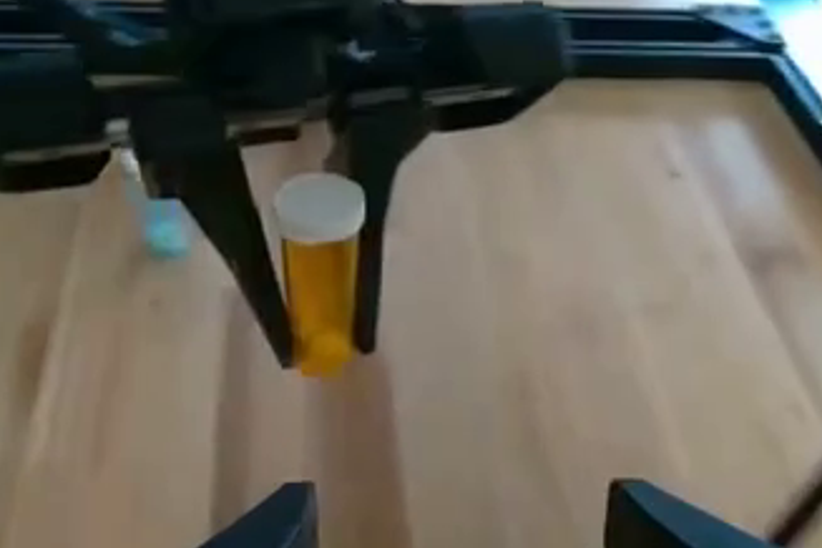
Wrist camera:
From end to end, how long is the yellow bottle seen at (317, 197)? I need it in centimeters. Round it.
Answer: 7 cm
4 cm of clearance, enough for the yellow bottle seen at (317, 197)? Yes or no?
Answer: yes
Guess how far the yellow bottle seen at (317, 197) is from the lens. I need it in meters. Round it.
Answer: 0.25 m
